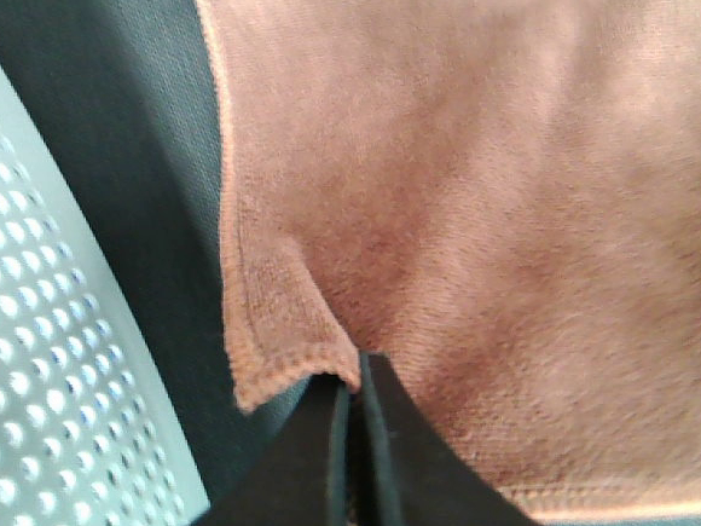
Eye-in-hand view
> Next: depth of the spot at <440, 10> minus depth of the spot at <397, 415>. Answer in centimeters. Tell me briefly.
Roughly 12.5 centimetres.
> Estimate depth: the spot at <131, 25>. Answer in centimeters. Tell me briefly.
Somewhere near 22.3 centimetres.
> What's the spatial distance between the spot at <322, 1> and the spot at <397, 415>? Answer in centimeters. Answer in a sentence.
I'd say 17.3 centimetres.
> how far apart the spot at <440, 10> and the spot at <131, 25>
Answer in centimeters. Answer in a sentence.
The distance is about 11.6 centimetres.
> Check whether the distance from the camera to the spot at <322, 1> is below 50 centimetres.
Yep
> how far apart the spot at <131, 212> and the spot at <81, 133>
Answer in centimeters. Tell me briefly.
roughly 3.5 centimetres
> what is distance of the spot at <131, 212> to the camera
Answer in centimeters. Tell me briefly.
Close to 23.4 centimetres.
